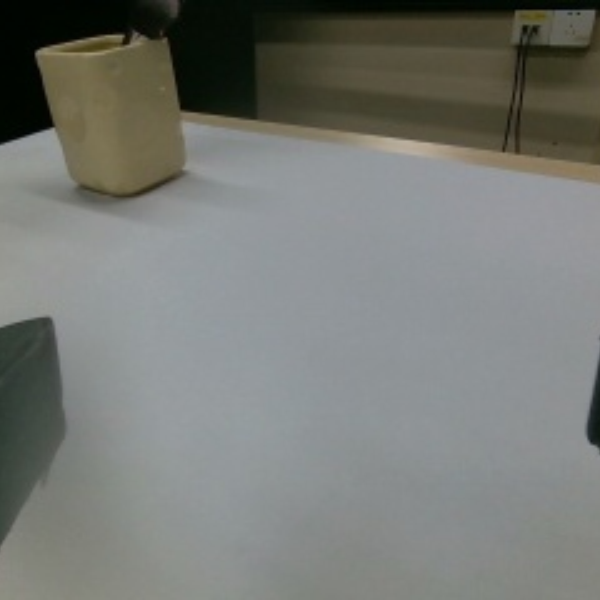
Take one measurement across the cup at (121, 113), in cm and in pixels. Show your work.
Real size ≈ 9.6 cm
Edges: (55, 127), (175, 103)
Apparent size = √((175 - 55)² + (127 - 103)²) = 122 px
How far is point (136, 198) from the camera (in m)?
0.430
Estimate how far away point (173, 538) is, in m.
0.174
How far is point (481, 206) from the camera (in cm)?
36.5
